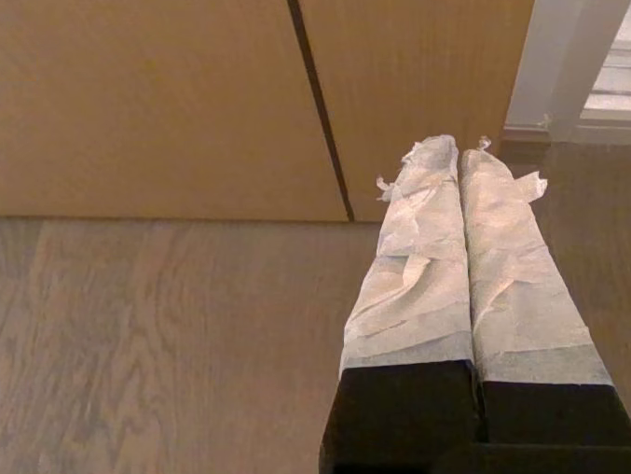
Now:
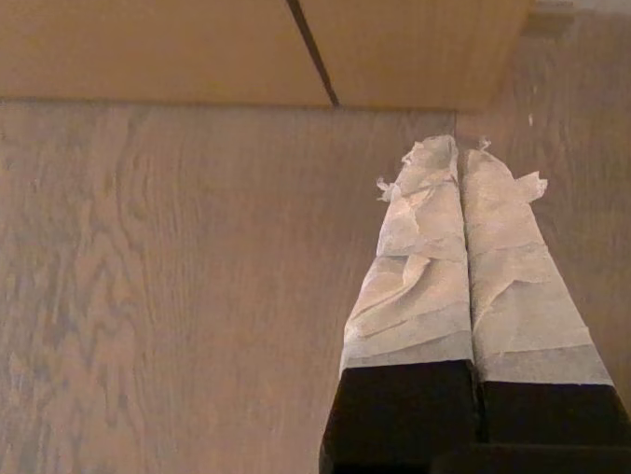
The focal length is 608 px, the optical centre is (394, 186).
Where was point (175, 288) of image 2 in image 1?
[201, 386]
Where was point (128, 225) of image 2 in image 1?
[163, 327]
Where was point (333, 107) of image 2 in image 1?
[349, 223]
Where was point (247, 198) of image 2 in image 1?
[271, 302]
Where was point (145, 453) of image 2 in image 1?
out of view
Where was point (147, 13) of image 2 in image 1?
[209, 128]
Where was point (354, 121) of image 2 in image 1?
[367, 235]
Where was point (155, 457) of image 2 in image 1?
out of view
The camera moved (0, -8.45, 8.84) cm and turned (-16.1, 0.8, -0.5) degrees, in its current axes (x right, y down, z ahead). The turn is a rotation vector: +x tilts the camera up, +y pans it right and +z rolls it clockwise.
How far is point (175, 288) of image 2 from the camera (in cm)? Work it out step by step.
In image 1: (201, 386)
Lens distortion: small
With the camera's turn undone = (201, 386) rotated by (16.1, -0.8, 0.5) degrees = (200, 207)
Shift in y = 207 - 288 = -81 px
Pixels from centre = 207 - 186 = 21 px
Depth = (focal length * move down - pixels from centre * move ahead) / shift = (608 * (-8.45) - 21 * 8.84) / (-81) = (-5137.6 - 185.64) / (-81) = -5323.24 / (-81) = 65.7 cm
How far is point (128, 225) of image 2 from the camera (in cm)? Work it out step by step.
In image 1: (163, 327)
Lens distortion: small
With the camera's turn undone = (163, 327) rotated by (16.1, -0.8, 0.5) degrees = (158, 152)
Shift in y = 152 - 225 = -73 px
Pixels from centre = 152 - 186 = -34 px
Depth = (focal length * move down - pixels from centre * move ahead) / shift = (608 * (-8.45) - (-34) * 8.84) / (-73) = (-5137.6 - (-300.56)) / (-73) = -4837.04 / (-73) = 66.3 cm
